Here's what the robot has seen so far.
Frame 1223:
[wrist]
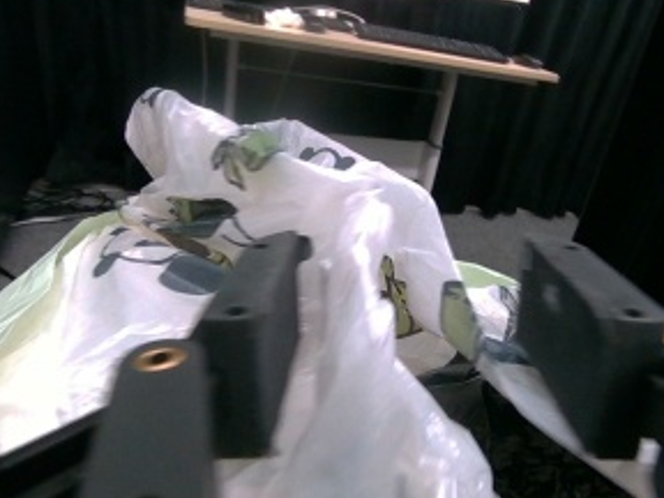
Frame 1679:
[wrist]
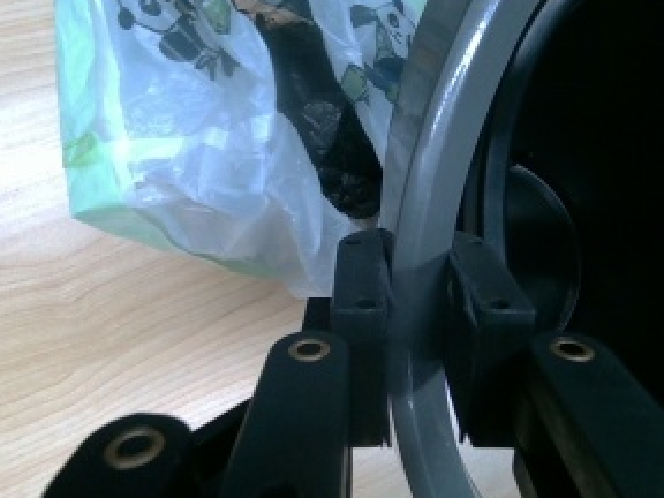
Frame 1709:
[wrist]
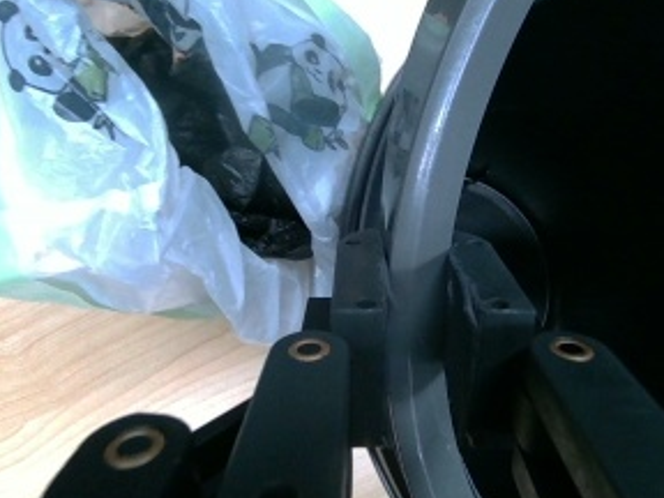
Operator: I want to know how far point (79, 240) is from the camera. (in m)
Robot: approx. 0.21 m
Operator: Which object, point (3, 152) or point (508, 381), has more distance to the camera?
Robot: point (3, 152)
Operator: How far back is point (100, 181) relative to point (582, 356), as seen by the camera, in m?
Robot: approx. 0.15 m
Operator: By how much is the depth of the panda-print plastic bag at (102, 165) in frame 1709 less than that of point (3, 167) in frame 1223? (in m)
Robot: 1.21 m
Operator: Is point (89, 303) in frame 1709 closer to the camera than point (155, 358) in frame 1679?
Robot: yes
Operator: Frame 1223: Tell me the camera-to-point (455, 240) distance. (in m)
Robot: approx. 1.99 m
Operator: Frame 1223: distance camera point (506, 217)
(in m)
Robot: approx. 2.31 m
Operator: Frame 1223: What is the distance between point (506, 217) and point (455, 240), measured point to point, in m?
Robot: approx. 0.46 m
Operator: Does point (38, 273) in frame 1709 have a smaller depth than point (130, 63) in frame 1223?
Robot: yes
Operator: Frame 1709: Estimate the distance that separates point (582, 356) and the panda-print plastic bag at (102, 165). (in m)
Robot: approx. 0.21 m
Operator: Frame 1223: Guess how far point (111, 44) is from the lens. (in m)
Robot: approx. 1.65 m
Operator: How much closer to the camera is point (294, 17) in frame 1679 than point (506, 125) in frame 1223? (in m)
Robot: 1.81 m
